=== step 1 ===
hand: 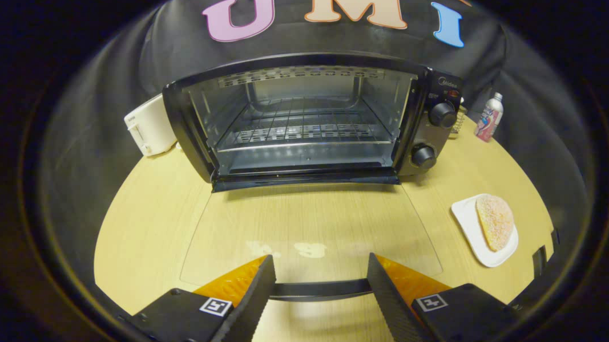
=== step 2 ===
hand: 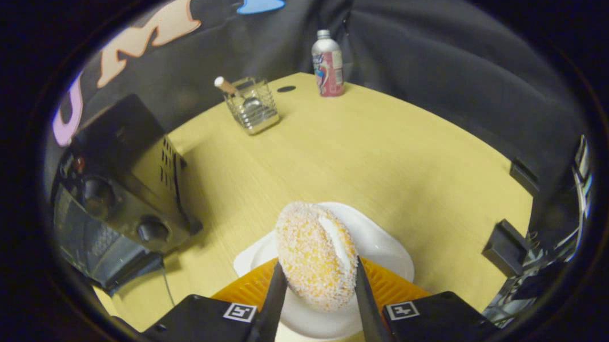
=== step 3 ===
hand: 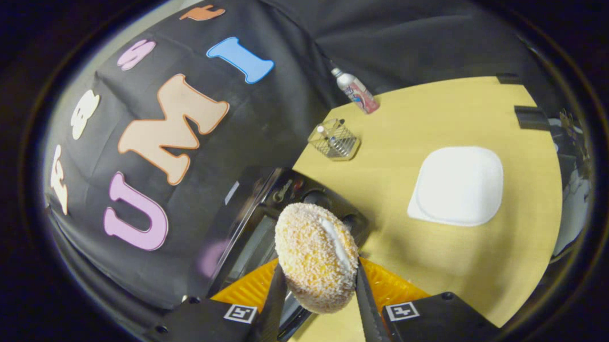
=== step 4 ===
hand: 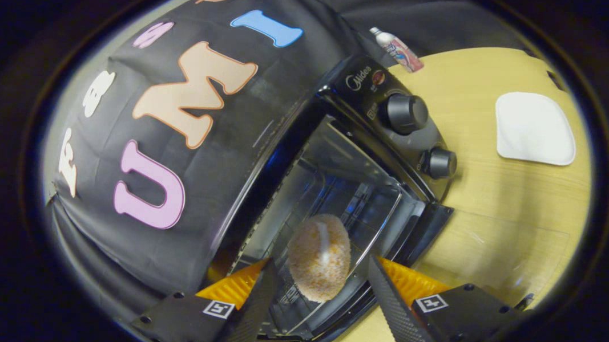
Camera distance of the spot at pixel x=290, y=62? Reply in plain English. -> Estimated at 0.603 meters.
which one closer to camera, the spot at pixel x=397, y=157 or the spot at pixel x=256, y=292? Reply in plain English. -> The nearer one is the spot at pixel x=256, y=292.
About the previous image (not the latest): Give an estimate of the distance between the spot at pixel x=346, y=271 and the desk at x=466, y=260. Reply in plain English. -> Looks like 0.172 meters.
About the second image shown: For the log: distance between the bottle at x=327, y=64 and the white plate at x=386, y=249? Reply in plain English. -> Best guess: 0.392 meters.
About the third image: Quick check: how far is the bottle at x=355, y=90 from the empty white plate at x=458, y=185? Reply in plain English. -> Close to 0.414 meters.
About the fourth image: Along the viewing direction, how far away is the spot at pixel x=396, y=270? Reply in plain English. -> Roughly 0.100 meters from the viewpoint.
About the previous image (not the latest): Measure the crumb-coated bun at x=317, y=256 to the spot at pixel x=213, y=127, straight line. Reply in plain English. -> approx 0.672 meters
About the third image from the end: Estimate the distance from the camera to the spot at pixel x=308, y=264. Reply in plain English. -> Maybe 0.101 meters.
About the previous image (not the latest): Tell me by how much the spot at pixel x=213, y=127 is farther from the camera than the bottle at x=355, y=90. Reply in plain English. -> The spot at pixel x=213, y=127 sits 0.139 meters further back.
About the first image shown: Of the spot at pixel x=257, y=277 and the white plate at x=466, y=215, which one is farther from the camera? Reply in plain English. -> The white plate at x=466, y=215 is the more distant one.
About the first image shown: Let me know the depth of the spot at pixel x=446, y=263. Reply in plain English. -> The spot at pixel x=446, y=263 sits about 0.153 meters away.
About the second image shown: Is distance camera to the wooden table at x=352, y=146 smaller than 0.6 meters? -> yes
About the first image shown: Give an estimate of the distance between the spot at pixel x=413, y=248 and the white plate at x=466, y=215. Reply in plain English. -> Close to 0.116 meters.
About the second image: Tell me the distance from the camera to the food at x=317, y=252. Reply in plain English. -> Somewhere near 0.103 meters.
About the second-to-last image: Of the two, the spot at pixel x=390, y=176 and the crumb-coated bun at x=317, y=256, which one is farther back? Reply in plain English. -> Farther: the spot at pixel x=390, y=176
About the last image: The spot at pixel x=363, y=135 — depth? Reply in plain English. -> Around 0.117 meters.
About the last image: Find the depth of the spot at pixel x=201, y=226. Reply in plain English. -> Close to 0.598 meters.
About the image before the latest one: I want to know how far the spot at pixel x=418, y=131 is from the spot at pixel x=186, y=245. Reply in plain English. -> I'd say 0.872 meters.
